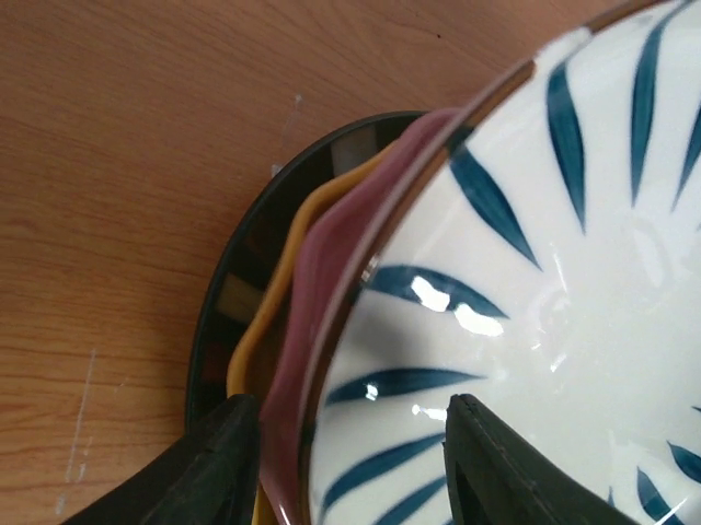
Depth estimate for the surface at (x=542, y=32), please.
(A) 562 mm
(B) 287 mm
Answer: B
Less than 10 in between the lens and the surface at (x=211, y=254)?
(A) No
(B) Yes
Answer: B
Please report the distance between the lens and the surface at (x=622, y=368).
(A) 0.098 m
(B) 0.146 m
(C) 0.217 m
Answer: B
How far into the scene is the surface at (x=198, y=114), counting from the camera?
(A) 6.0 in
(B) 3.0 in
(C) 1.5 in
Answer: A
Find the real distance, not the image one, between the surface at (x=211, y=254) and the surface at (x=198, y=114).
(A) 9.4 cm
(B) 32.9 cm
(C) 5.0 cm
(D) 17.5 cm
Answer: C
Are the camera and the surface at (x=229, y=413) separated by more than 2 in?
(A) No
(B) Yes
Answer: B
